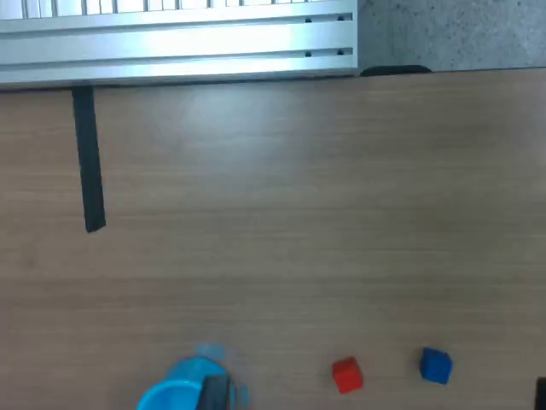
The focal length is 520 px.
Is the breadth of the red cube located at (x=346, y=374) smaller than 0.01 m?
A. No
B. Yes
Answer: A
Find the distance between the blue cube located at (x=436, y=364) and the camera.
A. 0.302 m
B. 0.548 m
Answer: B
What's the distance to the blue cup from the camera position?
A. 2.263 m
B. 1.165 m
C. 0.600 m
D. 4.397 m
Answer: C
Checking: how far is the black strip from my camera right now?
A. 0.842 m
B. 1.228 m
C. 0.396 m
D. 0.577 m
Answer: D
